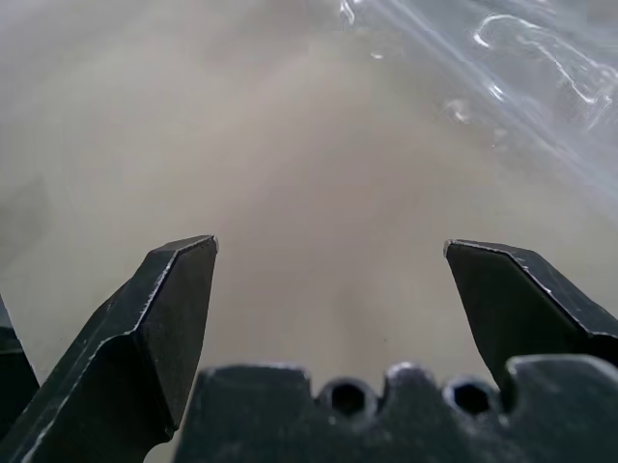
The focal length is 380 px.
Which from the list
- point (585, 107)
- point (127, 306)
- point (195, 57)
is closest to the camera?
point (127, 306)

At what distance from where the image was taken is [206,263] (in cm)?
9.2

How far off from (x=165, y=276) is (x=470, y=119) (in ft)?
0.463

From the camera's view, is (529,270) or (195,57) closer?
(529,270)

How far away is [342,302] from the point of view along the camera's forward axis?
0.400 feet

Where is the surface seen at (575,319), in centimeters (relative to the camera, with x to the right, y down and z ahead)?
(4.2, 1.4, 6.0)

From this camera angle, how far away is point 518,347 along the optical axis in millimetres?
72

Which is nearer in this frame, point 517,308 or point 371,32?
point 517,308

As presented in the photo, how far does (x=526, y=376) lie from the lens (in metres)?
0.051

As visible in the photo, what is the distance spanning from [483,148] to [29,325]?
21.7cm

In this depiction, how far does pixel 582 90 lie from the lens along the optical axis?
0.150 meters

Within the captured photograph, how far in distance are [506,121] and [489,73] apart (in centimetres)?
2.4

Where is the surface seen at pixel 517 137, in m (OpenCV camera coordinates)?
(0.084, -0.038, 0.151)

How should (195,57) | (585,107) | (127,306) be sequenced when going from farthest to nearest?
1. (195,57)
2. (585,107)
3. (127,306)

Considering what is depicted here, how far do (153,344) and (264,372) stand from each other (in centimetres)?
2.0

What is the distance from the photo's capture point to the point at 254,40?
20.6 cm

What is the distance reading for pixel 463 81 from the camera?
0.164 meters

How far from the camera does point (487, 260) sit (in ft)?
0.267

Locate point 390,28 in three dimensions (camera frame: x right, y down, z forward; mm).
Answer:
(41, -99, 184)

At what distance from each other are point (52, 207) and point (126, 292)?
0.571 feet

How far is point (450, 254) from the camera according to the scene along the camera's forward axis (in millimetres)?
100
